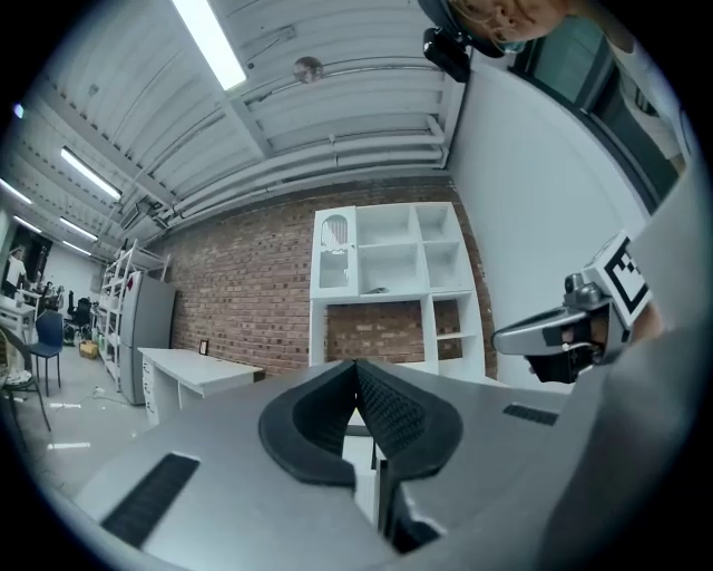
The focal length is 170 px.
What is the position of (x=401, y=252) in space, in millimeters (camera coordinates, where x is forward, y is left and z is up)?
(1150, -326, 203)

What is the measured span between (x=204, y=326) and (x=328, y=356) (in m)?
1.452

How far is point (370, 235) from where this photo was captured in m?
1.358

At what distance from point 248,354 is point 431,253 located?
1.729 metres

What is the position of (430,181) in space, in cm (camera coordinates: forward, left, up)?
(154.6, -80.0, 106.5)

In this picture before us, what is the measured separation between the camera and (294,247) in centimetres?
151.6

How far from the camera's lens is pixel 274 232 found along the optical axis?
5.259 feet

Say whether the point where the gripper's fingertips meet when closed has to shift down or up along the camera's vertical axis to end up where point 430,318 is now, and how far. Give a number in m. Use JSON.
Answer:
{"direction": "down", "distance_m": 0.159}

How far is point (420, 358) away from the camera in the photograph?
43.43 inches

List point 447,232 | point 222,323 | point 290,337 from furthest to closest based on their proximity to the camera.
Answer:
1. point 222,323
2. point 290,337
3. point 447,232

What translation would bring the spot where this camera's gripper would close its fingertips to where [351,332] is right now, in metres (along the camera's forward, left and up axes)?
(1.116, 0.036, -0.334)

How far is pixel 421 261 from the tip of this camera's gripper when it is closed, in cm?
99.8

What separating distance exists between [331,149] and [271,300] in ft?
4.708

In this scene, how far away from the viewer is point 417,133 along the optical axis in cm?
137.7

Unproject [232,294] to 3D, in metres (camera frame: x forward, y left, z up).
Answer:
(1.476, 1.242, -0.138)

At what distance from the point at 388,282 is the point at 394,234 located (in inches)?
16.29

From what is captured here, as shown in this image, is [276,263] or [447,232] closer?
[447,232]

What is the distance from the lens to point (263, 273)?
1.486 meters

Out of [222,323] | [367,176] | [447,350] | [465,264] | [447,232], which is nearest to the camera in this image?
[465,264]

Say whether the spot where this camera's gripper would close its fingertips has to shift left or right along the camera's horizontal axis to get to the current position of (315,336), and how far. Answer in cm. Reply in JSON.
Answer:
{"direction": "left", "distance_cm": 25.7}

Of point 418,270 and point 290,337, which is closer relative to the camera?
point 418,270

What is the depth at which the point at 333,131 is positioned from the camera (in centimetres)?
138.2

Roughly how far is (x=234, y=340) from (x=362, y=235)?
1.524 m

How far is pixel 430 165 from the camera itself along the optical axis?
140.5 centimetres

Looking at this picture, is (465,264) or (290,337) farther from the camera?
(290,337)

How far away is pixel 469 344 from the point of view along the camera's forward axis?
0.926 m

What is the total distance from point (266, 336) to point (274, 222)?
1159 millimetres
